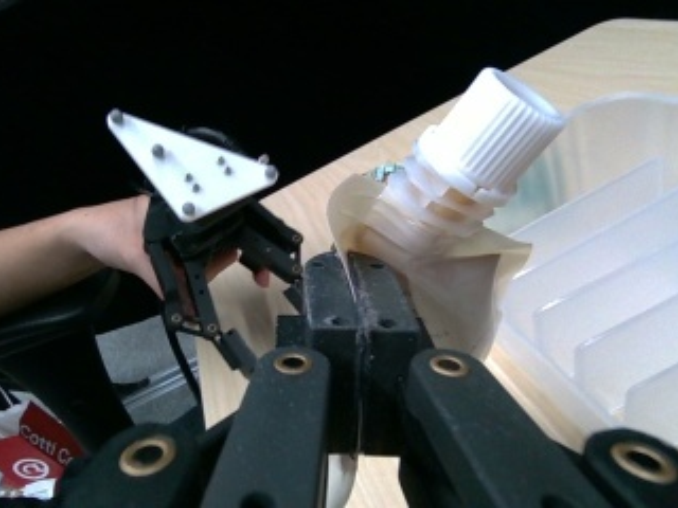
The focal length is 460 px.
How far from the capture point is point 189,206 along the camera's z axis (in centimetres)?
26.0

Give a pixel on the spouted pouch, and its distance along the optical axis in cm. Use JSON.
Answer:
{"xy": [448, 231], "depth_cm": 10.7}

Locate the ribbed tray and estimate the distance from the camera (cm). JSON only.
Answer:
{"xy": [634, 276], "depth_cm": 22.4}

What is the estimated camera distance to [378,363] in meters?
0.08

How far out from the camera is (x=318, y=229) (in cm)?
45.3

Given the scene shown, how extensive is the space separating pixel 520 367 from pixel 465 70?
100.0cm

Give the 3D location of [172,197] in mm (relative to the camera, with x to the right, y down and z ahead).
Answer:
(-95, -32, 256)

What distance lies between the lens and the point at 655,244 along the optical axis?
24.2 centimetres

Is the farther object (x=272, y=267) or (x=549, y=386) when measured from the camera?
(x=272, y=267)

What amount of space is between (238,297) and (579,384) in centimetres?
28.6

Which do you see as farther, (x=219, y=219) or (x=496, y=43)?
(x=496, y=43)

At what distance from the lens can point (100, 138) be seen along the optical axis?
3.194ft

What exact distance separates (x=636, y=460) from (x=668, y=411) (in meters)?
0.15

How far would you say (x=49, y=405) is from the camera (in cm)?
45.3

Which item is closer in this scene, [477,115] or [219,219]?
[477,115]

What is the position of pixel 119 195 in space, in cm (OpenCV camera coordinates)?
(-51.9, -13.8, 104.6)

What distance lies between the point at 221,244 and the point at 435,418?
0.853ft

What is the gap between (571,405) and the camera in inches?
8.71

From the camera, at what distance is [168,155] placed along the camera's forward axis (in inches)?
9.85
